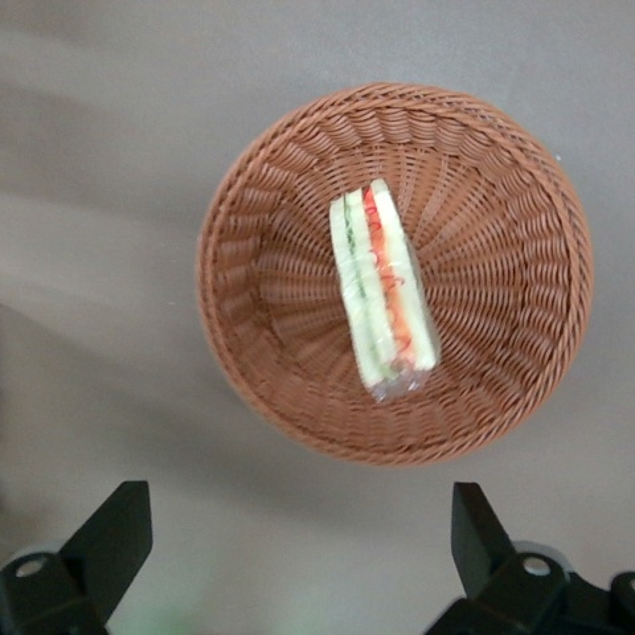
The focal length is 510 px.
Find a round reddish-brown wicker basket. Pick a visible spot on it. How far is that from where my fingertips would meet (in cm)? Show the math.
Where the fingertips would meet: pixel (305, 488), depth ~ 16.3 cm
Round reddish-brown wicker basket: pixel (494, 224), depth ~ 39.7 cm
Forward = object depth - fingertip depth = 39.7 - 16.3 = 23.4 cm
Right of the fingertips ~ 12.9 cm
Down from the fingertips ~ -13.0 cm
Straight-line distance = sqrt(forward**2 + right**2 + down**2) = sqrt(23.4**2 + 12.9**2 + (-13.0)**2) = 29.7 cm
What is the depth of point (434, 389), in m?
0.45
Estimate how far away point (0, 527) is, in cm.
56.7
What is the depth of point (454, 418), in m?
0.43
